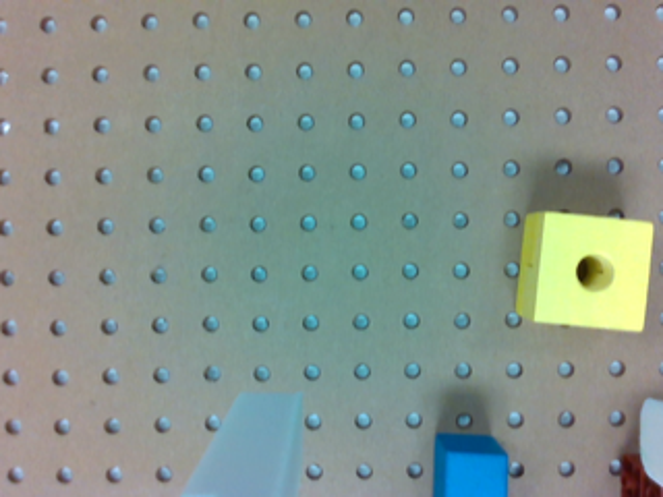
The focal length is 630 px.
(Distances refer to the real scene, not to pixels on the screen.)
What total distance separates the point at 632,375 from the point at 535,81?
15.4 cm

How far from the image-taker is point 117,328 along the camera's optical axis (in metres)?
0.32

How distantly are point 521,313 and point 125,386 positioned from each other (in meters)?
0.20

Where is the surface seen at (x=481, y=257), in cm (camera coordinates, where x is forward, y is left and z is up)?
(31.8, -7.4, -0.5)

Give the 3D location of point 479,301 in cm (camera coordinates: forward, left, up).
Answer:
(31.8, -7.3, -2.7)

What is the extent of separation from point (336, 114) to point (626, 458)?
222 mm

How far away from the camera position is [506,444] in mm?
320

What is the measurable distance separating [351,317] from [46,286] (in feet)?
0.50

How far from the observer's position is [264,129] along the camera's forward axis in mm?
318

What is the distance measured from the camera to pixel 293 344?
1.049ft

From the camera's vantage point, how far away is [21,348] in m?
0.32

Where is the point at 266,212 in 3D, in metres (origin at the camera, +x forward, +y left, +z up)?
(0.319, 0.033, 0.018)

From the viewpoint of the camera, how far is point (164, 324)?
0.32 meters

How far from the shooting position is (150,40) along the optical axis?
0.32m

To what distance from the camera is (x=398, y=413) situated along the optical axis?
1.051ft

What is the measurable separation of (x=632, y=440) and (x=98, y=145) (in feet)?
1.00

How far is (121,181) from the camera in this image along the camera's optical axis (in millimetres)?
319

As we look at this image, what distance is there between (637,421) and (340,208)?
182mm
